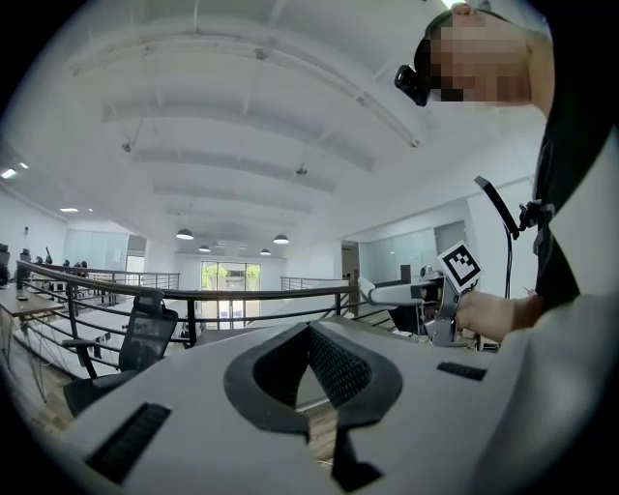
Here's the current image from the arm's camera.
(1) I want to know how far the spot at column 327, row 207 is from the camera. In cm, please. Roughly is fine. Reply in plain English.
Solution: The spot at column 327, row 207 has a depth from the camera of 485 centimeters.
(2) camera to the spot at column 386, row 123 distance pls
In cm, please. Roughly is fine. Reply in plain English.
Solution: The depth of the spot at column 386, row 123 is 180 centimeters.
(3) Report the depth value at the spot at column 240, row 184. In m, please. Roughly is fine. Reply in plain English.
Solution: The spot at column 240, row 184 sits 4.12 meters from the camera.
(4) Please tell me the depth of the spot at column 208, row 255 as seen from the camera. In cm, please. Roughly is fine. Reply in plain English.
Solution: From the viewpoint of this photo, the spot at column 208, row 255 is 670 centimeters away.
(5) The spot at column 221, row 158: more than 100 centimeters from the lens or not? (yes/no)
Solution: yes
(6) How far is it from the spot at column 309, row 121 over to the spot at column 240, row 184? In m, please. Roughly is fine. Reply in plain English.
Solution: The distance from the spot at column 309, row 121 to the spot at column 240, row 184 is 2.92 meters.
